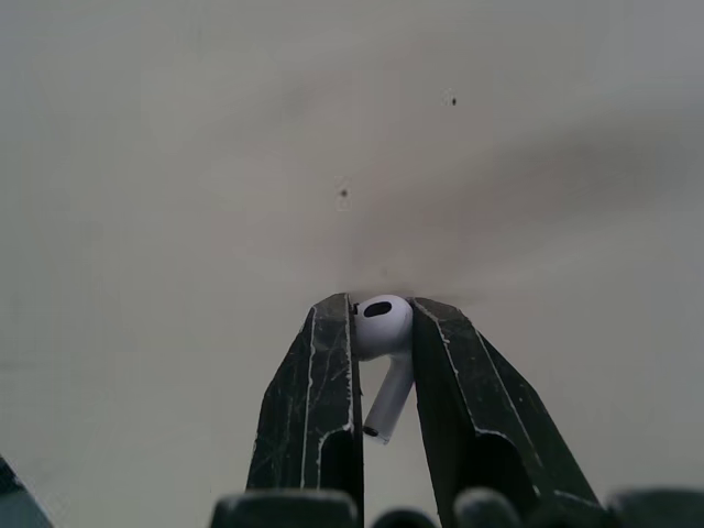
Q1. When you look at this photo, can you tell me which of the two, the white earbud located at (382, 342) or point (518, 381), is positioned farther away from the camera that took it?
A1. The white earbud located at (382, 342) is the farther one.

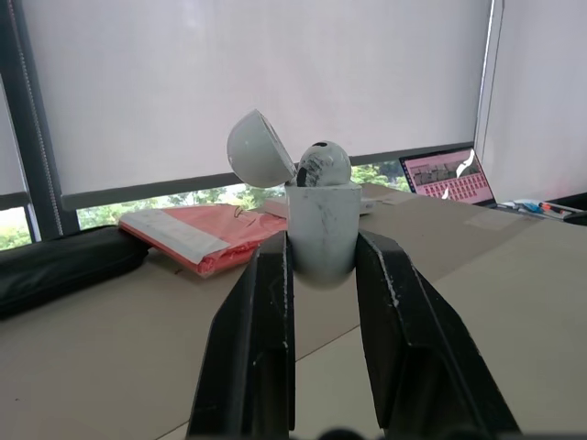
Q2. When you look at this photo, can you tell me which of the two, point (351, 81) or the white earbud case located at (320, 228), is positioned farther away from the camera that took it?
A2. Point (351, 81) is the farther one.

